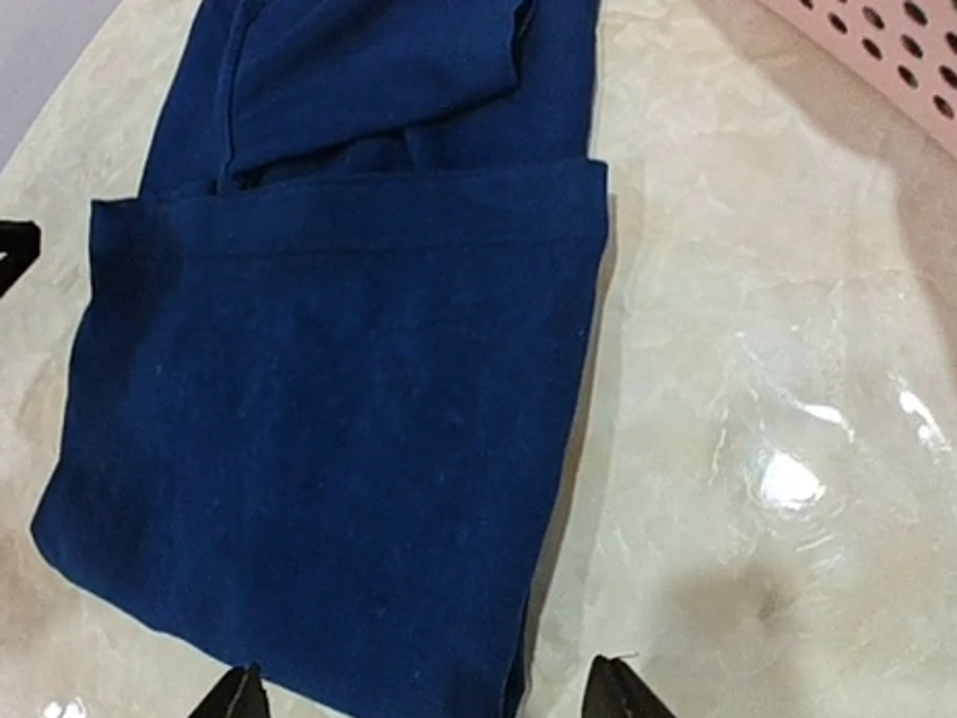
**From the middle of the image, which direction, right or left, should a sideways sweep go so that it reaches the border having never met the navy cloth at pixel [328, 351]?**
right

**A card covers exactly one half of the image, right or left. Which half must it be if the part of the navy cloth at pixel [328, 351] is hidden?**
left

